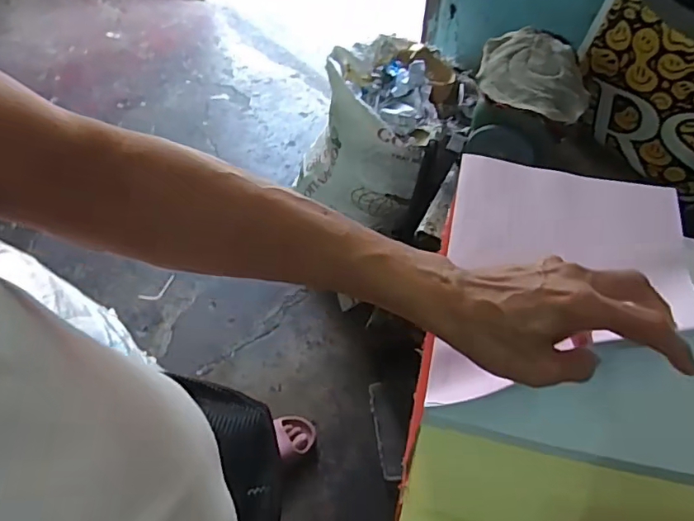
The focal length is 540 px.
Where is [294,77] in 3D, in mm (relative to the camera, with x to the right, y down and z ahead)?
(-235, -820, 2399)

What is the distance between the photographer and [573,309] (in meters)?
0.315

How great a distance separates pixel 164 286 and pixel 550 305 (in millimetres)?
1523

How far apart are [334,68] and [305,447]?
36.33 inches

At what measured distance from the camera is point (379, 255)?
34.2 cm

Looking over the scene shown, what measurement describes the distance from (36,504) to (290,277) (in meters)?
0.178

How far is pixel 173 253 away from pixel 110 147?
75 millimetres

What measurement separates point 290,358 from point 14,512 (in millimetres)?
1361

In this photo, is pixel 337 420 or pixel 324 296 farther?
pixel 324 296

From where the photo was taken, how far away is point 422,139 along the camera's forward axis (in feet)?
3.963

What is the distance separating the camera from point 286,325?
1.636 metres

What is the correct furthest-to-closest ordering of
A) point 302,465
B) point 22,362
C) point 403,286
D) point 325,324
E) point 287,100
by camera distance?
point 287,100 > point 325,324 > point 302,465 > point 403,286 > point 22,362

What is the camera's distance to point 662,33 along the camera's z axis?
836 millimetres

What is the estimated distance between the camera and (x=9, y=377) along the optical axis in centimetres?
23.6

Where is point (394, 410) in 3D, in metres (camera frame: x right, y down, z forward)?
(0.127, 0.399, 1.465)

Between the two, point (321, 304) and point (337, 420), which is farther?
point (321, 304)

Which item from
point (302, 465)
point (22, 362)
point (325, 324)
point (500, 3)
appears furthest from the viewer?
point (325, 324)

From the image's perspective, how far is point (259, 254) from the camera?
34.6cm

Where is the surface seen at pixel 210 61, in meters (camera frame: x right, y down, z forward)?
(-0.612, -0.896, 2.427)

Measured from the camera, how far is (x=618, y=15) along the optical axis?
0.892 m

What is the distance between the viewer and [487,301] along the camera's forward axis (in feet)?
1.092

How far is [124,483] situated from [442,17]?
1469mm

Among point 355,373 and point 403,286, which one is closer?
point 403,286
